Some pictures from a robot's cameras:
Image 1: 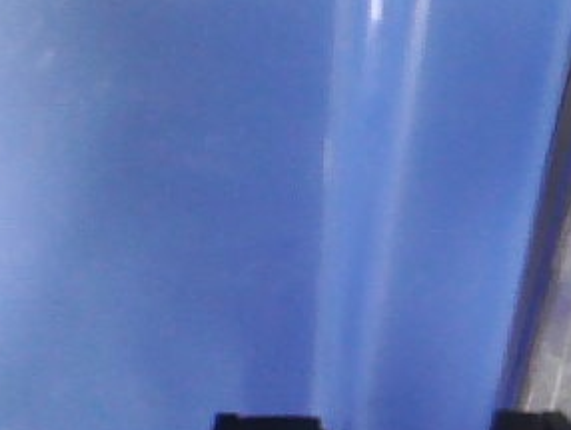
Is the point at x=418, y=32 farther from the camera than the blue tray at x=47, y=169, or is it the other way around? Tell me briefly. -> That's the blue tray at x=47, y=169.
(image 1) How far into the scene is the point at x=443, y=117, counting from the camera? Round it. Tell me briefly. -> About 0.11m.
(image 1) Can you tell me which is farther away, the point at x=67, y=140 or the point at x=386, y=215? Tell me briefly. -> The point at x=67, y=140 is further away.
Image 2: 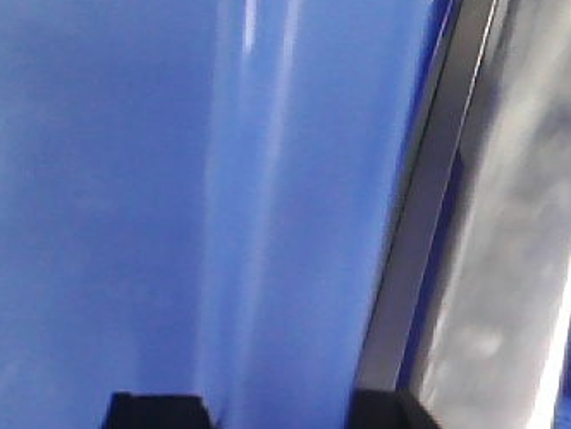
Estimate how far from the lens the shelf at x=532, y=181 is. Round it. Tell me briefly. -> 0.26m from the camera.
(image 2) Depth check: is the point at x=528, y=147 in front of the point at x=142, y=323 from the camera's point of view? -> Nope
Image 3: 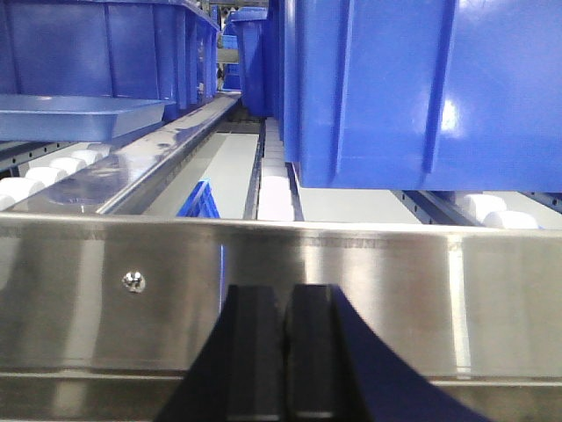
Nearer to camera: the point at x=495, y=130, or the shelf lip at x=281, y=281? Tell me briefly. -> Closer: the shelf lip at x=281, y=281
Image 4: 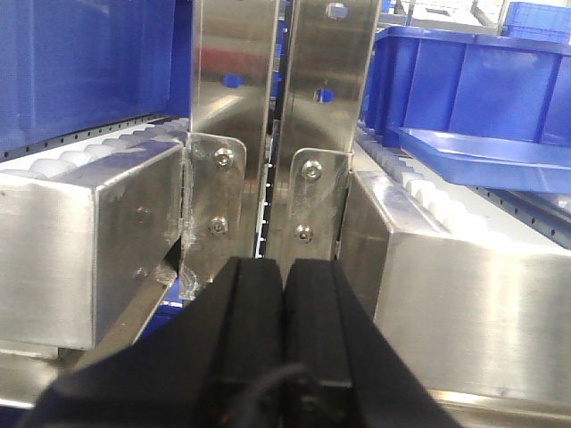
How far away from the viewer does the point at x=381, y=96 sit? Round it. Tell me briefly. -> It's about 0.68m away.
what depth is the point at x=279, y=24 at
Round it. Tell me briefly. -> Roughly 0.27m from the viewpoint.
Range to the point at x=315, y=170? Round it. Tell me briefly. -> Its depth is about 0.28m.
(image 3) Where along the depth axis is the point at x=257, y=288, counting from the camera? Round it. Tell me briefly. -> I'd say 0.11m.
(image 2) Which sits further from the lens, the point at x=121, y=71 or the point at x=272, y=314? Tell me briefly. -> Looks like the point at x=121, y=71.
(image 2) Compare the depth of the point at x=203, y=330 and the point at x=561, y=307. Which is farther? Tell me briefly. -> The point at x=561, y=307 is further away.
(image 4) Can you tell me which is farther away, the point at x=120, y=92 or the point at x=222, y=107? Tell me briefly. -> The point at x=120, y=92 lies farther out.
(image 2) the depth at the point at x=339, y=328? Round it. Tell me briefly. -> I'd say 0.10m.
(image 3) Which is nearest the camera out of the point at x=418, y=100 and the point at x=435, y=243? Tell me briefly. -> The point at x=435, y=243, I think.
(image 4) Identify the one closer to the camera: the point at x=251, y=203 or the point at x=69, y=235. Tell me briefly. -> The point at x=69, y=235 is closer.
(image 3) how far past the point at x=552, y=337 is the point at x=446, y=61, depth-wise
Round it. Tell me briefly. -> Around 0.08m, I think.
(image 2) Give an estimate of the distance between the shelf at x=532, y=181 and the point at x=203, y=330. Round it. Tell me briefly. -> It's about 0.12m.
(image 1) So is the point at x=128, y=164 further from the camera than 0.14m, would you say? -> Yep
